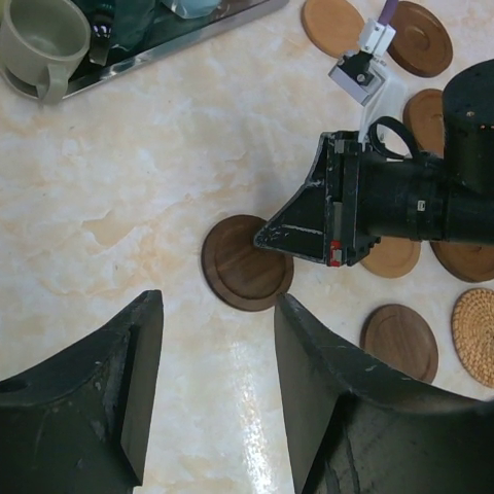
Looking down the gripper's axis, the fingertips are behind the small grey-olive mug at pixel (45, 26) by 29 cm.
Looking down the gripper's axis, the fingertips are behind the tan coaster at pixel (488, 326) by 16 cm.
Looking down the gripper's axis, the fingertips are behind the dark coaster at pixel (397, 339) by 13 cm.
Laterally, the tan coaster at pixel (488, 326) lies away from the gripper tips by 30 cm right.
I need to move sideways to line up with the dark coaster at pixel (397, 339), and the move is 18 cm right.
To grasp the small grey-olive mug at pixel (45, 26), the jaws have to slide left.
